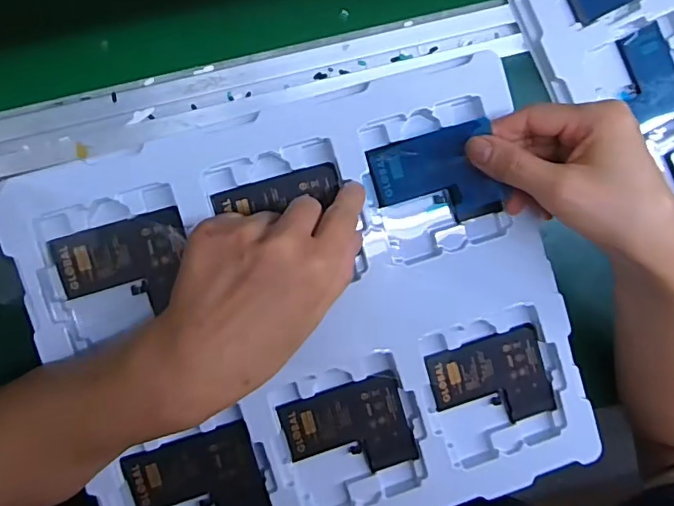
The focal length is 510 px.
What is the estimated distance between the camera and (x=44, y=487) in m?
0.281

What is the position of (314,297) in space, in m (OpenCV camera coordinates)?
(-0.011, 0.022, 0.251)

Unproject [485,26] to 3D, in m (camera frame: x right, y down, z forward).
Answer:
(0.117, -0.178, 0.400)

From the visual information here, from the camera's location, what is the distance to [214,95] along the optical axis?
379 millimetres

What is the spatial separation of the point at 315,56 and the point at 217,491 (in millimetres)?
311

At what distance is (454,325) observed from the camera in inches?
13.14

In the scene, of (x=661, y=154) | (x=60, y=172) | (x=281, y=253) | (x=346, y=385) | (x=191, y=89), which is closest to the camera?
(x=281, y=253)

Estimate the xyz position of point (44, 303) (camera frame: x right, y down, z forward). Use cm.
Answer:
(-17.2, 3.0, 30.3)

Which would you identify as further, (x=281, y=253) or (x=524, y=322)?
(x=524, y=322)

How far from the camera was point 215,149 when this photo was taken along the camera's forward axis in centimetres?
30.9

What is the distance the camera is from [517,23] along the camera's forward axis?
39.7cm

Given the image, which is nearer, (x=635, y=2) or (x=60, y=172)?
(x=60, y=172)

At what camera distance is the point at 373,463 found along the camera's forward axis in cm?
33.9

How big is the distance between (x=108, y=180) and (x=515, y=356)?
0.282 metres

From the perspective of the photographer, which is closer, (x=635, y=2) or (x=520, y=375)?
(x=520, y=375)

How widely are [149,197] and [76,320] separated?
0.286 feet

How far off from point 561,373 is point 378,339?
0.125 m

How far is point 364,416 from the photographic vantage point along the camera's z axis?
0.334 m

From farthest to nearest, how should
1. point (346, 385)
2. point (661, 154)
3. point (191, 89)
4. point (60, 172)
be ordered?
1. point (661, 154)
2. point (191, 89)
3. point (346, 385)
4. point (60, 172)

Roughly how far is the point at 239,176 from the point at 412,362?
16.1 centimetres

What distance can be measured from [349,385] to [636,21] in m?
0.358

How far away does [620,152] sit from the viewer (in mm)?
263

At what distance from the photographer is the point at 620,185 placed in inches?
10.35
